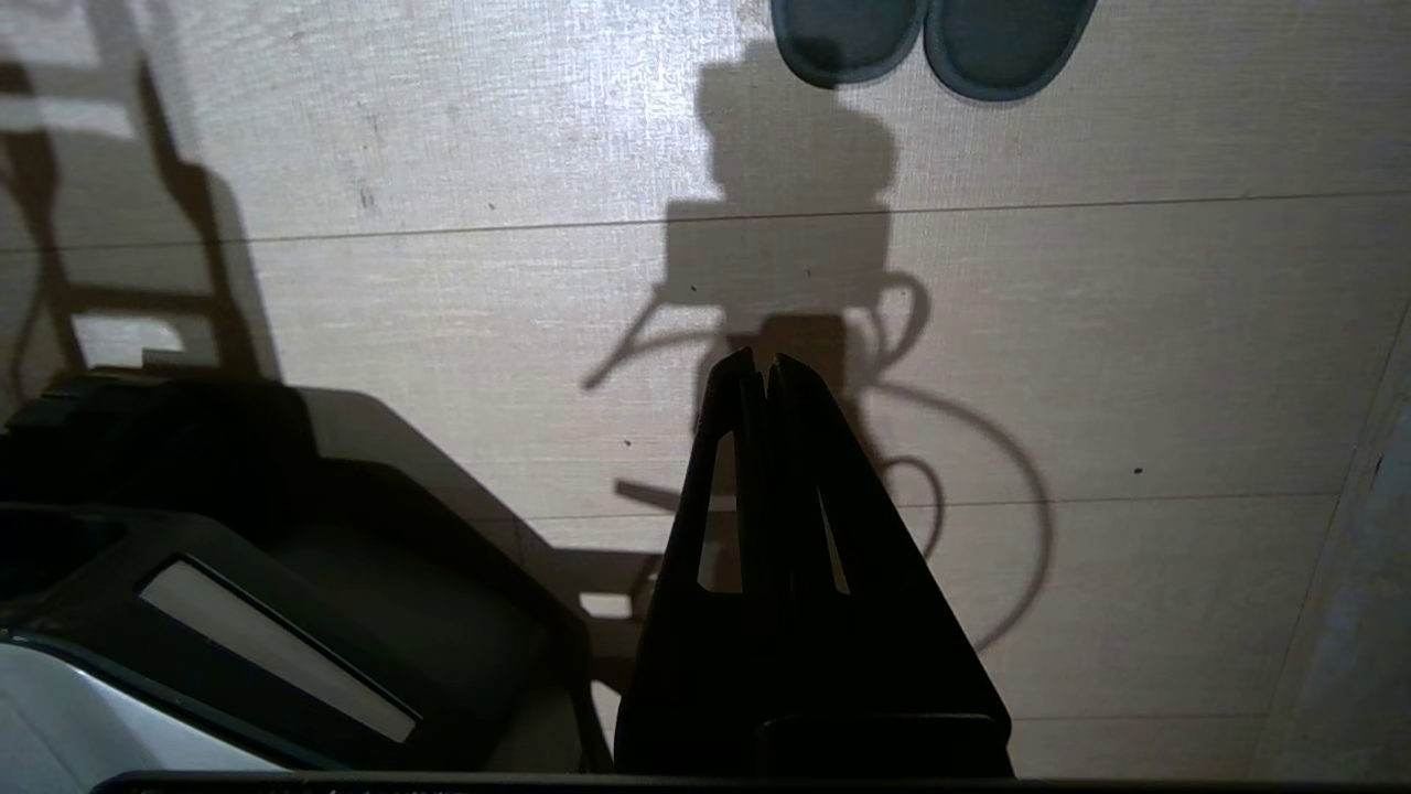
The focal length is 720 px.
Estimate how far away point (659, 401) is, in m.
0.457
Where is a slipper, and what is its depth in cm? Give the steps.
Pixel: (1001, 42)
Endpoints: (926, 50), (1072, 50)
Span in pixels = 1072 - 926 = 146 px
True span: about 7.3 cm
Distance = focal length * true span / span in pixels = 720 * 7.3 / 146 = 36.0 cm
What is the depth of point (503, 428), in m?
0.465
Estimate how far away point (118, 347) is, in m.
0.444
